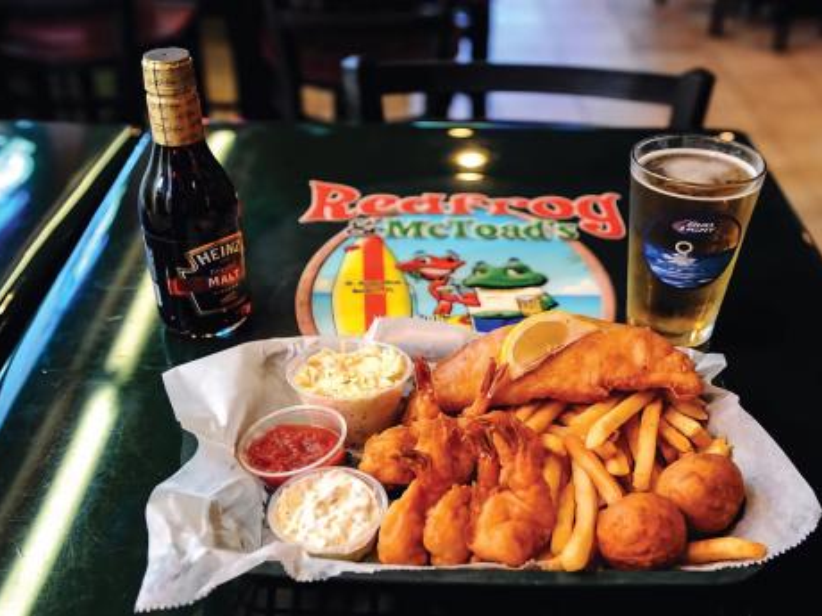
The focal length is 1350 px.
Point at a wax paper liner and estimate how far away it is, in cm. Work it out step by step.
Position in the image: (236, 513)
Opposite edges: (150, 497), (788, 459)
Apparent span = sqrt((788 - 150)**2 + (497 - 459)**2) = 639 px
True span ~ 36.2 cm
Distance from the camera = focal length * true span / apparent span = 1350 * 36.2 / 639 = 76.5 cm
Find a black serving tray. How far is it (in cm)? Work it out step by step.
Position in the image: (533, 577)
Opposite edges: (251, 574), (754, 574)
Apparent span = 754 - 251 = 503 px
True span ~ 26.2 cm
Distance from the camera = focal length * true span / apparent span = 1350 * 26.2 / 503 = 70.3 cm
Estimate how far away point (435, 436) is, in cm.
77.0
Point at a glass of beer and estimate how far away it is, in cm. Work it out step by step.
Position in the image: (687, 231)
Opposite edges: (667, 338), (704, 136)
Apparent span = sqrt((704 - 667)**2 + (338 - 136)**2) = 205 px
True span ~ 13.5 cm
Distance from the camera = focal length * true span / apparent span = 1350 * 13.5 / 205 = 88.9 cm
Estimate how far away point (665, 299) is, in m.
0.903
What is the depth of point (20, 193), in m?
1.089
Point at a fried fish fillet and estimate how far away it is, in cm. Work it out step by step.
Position in the image: (574, 370)
Opposite edges: (435, 377), (692, 363)
Apparent span = sqrt((692 - 435)**2 + (377 - 363)**2) = 257 px
True span ~ 15.6 cm
Distance from the camera = focal length * true span / apparent span = 1350 * 15.6 / 257 = 81.9 cm
